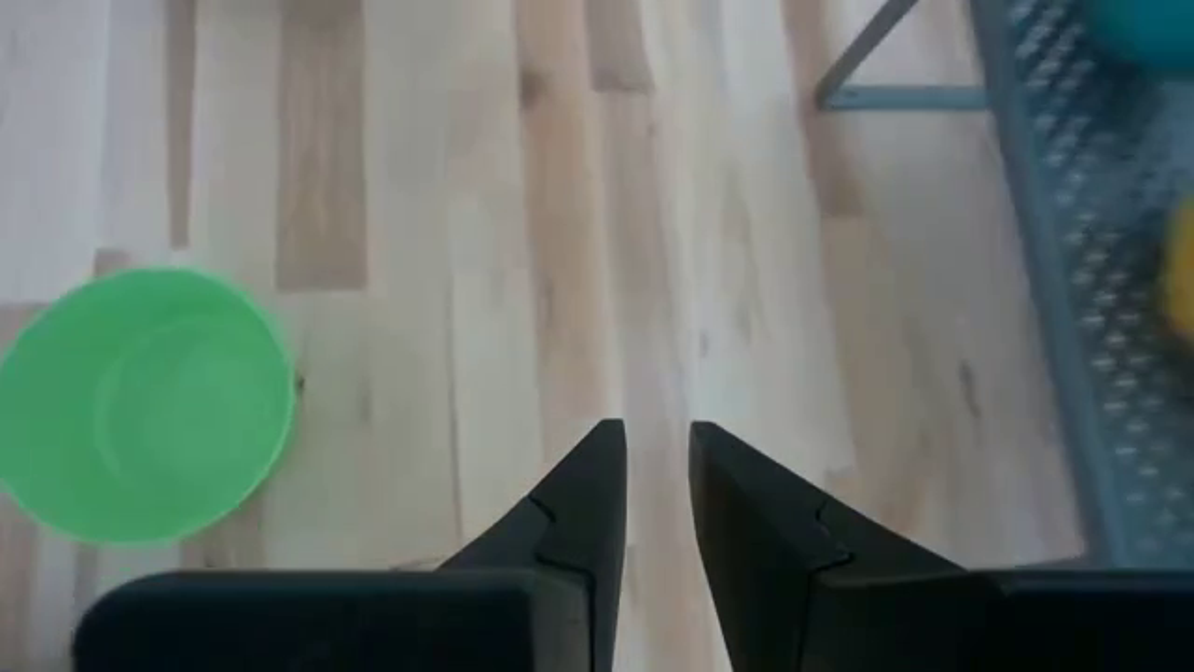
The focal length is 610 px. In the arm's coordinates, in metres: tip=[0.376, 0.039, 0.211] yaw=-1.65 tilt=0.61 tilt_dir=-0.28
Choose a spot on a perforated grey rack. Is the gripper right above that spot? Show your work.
Perforated grey rack: pixel (1092, 118)
Where the gripper would land: (562, 473)
Gap right in the image ≈ 0.199 m
Gap up in the image ≈ 0.137 m
Image right, in the arm's axes = (cos(yaw), sin(yaw)) = (cos(-1.65), sin(-1.65)) = (-0.079, -0.997)
Image up, in the arm's axes = (-sin(yaw), cos(yaw)) = (0.997, -0.079)
Move = gap right × image right + gap up × image up = 0.199 × (-0.079, -0.997) + 0.137 × (0.997, -0.079) = (0.121, -0.209) m
New position = tip + move = (0.376, 0.039) + (0.121, -0.209) = (0.497, -0.170) m
Distance to move = √(0.121² + (-0.209)²) = 0.241 m
Lined up (within 0.02 m)? 0.241 ≥ 0.02, so no
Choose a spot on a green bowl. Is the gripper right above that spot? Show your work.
Green bowl: pixel (146, 372)
Where the gripper would land: (562, 473)
Gap right in the image ≈ -0.206 m
Gap up in the image ≈ 0.046 m
Image right, in the arm's axes = (cos(yaw), sin(yaw)) = (cos(-1.65), sin(-1.65)) = (-0.079, -0.997)
Image up, in the arm's axes = (-sin(yaw), cos(yaw)) = (0.997, -0.079)
Move = gap right × image right + gap up × image up = -0.206 × (-0.079, -0.997) + 0.046 × (0.997, -0.079) = (0.062, 0.202) m
New position = tip + move = (0.376, 0.039) + (0.062, 0.202) = (0.438, 0.241) m
Distance to move = √(0.062² + 0.202²) = 0.211 m
Lined up (within 0.02 m)? 0.211 ≥ 0.02, so no
